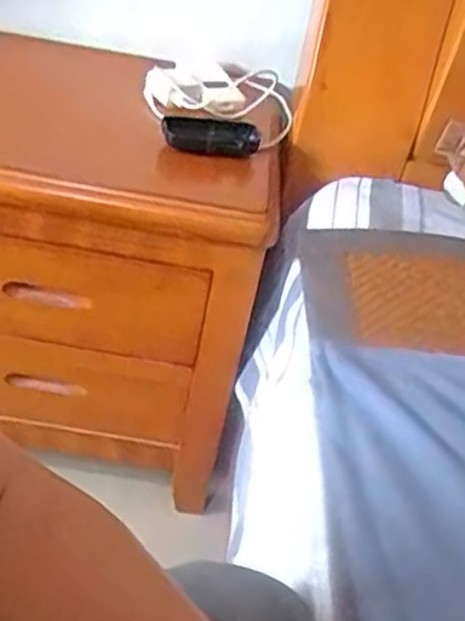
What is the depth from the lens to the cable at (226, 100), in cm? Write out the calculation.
Edges: (143, 95), (292, 113)
Actual size parallel to the image plane ~ 19.7 cm
Size in the image = sqrt((292 - 143)**2 + (113 - 95)**2) = 150 px
Focal length ~ 750 px
Depth = focal length * actual size / size in the image = 750 * 19.7 / 150 = 98.5 cm
